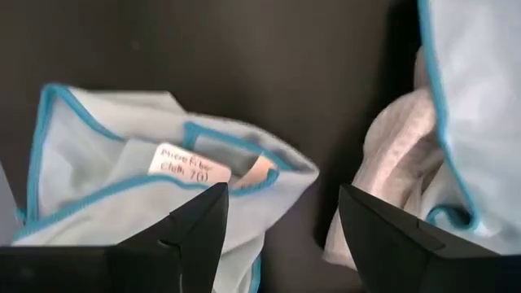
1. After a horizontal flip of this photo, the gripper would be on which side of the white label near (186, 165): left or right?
left
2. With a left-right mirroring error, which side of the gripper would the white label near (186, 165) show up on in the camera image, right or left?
right
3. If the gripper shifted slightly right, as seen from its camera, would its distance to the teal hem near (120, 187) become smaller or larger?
larger
